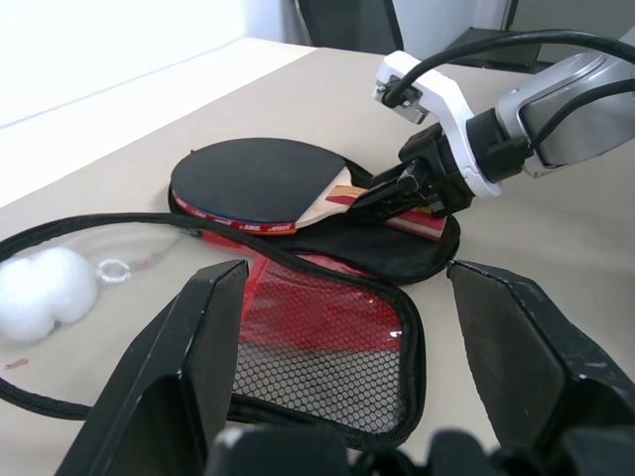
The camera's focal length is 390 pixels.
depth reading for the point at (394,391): 20.1 cm.
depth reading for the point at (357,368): 21.3 cm.
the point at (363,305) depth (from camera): 25.4 cm.
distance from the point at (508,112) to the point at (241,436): 25.4 cm.
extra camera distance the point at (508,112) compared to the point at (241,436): 19.1 cm.
